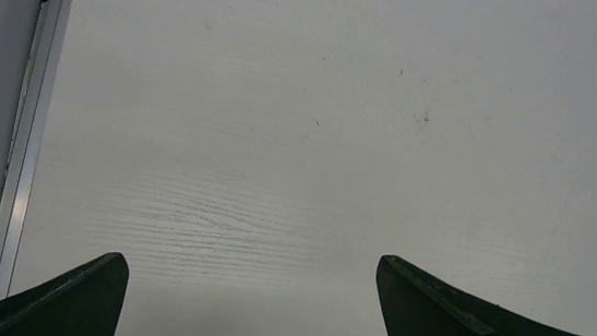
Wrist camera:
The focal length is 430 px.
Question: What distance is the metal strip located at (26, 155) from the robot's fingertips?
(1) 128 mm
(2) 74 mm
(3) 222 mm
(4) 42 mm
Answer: 3

